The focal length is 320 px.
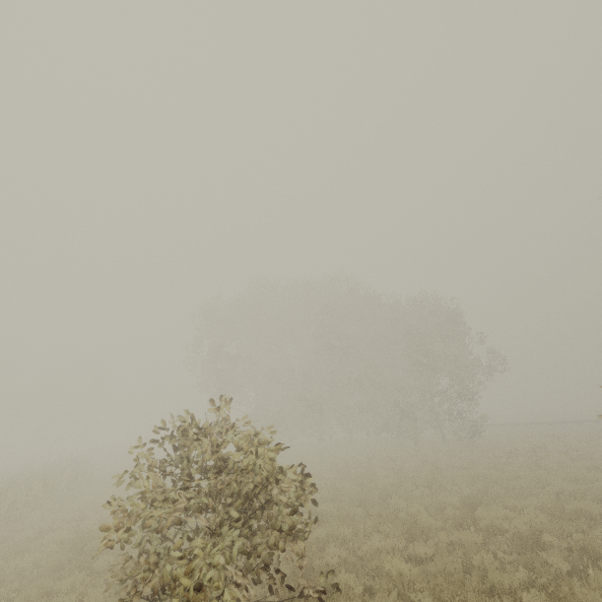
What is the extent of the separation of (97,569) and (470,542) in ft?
29.7

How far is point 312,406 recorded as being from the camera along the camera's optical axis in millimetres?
25650

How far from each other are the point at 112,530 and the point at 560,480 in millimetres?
14435

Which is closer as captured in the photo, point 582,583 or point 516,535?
point 582,583

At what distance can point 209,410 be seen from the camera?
19.3ft

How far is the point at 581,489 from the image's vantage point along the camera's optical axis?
11121 mm

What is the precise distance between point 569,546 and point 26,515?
61.7 ft

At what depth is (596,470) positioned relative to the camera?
1300 cm

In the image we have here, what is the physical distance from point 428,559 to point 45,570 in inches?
374

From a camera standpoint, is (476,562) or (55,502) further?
(55,502)

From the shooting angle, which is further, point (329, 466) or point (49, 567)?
point (329, 466)

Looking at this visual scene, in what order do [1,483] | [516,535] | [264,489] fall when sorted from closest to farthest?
1. [264,489]
2. [516,535]
3. [1,483]

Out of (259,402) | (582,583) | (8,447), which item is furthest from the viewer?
(8,447)

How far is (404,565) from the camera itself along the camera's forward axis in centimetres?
634

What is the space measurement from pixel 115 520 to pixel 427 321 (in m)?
23.8

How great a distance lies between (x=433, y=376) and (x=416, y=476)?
10932 millimetres

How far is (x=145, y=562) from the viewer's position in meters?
4.15

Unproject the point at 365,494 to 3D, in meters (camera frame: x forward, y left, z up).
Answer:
(12.04, -2.42, -7.36)

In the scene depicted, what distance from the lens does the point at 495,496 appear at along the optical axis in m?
11.4

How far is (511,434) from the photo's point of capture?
1065 inches

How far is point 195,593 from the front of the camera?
3.73 meters

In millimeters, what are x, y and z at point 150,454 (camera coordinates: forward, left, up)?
(5384, 2582, -2653)
